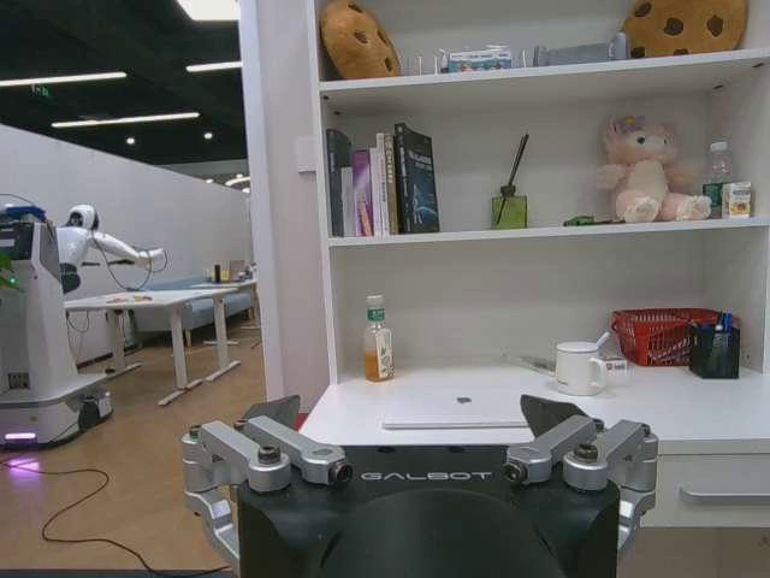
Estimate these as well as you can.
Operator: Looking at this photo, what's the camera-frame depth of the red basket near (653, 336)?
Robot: 112.2 cm.
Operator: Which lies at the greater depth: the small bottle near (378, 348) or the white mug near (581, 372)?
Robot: The small bottle.
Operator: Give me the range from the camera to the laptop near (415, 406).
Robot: 92.8 cm.
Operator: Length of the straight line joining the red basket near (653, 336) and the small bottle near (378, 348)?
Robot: 65.6 cm.
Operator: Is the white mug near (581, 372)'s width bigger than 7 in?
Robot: Nope.
